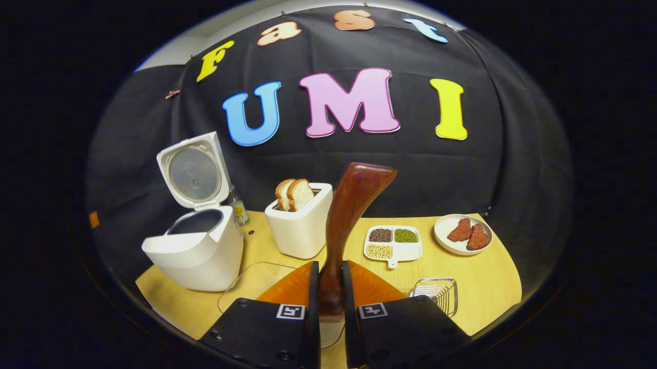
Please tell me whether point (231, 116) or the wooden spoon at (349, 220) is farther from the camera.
point (231, 116)
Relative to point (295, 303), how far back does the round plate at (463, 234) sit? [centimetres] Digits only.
27.4
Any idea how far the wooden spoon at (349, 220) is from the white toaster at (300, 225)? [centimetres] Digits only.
28.3
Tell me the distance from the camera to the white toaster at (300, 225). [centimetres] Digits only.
36.4
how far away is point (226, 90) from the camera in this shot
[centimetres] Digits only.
54.3
